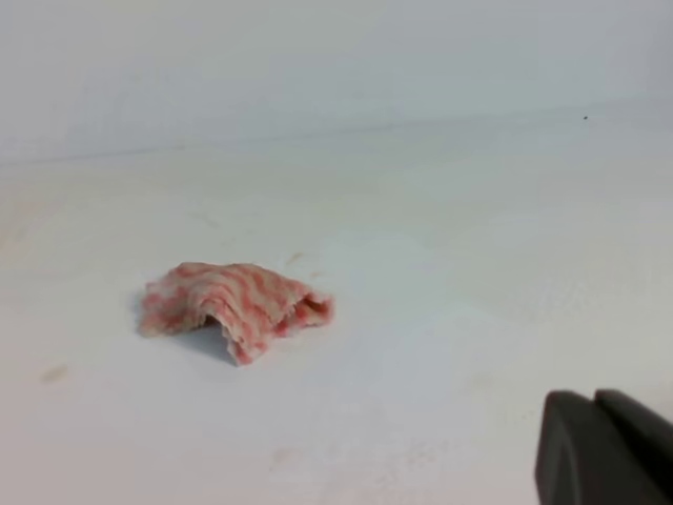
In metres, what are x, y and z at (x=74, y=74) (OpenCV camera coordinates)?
(-0.219, -0.172, 0.563)

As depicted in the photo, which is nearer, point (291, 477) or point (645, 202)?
point (291, 477)

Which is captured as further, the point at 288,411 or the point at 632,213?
the point at 632,213

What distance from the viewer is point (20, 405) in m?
0.351

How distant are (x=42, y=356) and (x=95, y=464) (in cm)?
9.7

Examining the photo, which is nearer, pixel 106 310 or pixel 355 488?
pixel 355 488

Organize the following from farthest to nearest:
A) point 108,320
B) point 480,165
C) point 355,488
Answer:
point 480,165
point 108,320
point 355,488

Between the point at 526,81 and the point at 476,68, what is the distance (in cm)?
5.5

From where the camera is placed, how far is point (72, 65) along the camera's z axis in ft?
1.832

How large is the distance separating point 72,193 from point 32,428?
270 mm

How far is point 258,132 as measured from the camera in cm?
61.5

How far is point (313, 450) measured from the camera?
317 mm

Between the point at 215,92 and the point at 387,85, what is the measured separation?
0.161 m

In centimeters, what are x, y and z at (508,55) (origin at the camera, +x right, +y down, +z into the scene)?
(17.4, -20.5, 61.2)

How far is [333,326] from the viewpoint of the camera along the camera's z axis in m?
0.393

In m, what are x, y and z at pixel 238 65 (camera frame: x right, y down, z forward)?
(-0.078, -0.184, 0.575)

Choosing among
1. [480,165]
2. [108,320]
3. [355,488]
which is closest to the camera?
[355,488]

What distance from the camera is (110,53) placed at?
0.555m

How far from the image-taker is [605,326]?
0.384 meters

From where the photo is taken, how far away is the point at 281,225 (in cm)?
49.7

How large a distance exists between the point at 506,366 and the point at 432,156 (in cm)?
27.8

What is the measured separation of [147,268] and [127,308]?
0.045 meters

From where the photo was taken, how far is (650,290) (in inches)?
16.20
